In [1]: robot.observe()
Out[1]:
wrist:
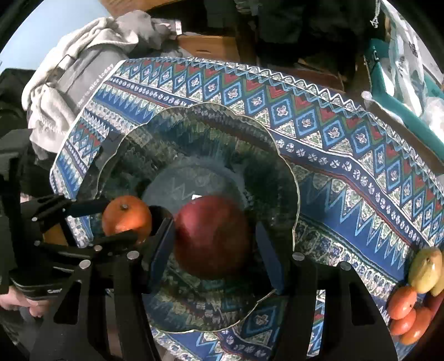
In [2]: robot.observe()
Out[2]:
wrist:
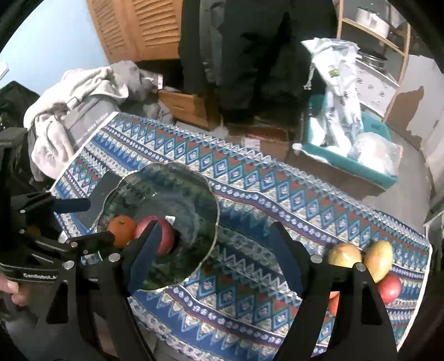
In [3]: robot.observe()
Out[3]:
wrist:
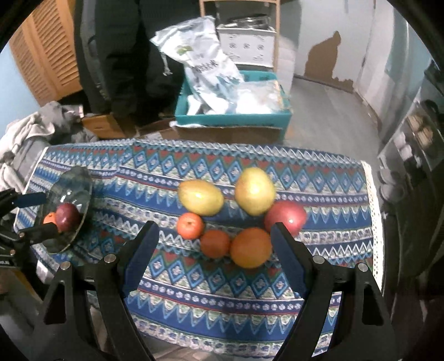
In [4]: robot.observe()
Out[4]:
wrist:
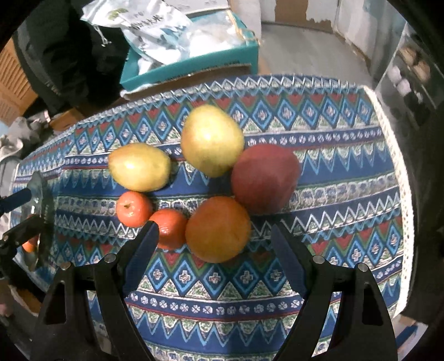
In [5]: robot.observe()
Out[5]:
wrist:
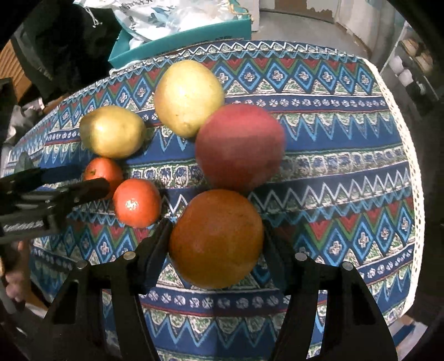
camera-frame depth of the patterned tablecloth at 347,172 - 13.9cm
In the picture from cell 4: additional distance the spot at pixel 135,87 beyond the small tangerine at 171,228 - 18.8cm
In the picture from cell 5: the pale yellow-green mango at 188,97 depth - 12.9cm
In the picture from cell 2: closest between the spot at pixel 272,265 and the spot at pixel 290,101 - the spot at pixel 272,265
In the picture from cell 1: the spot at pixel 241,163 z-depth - 18.6cm
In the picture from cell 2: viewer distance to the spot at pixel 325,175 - 43.3cm
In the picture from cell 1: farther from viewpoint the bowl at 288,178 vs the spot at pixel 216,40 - the spot at pixel 216,40
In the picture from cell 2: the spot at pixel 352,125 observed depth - 34.9cm
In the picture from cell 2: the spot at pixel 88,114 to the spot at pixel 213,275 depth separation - 21.5cm
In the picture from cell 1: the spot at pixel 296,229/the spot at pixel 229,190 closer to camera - the spot at pixel 296,229
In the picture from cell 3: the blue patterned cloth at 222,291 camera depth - 23.5cm
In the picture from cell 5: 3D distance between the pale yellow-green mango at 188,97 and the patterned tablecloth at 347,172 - 17.0cm
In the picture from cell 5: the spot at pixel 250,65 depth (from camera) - 18.0cm
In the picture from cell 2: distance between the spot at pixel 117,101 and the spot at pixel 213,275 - 64.8cm
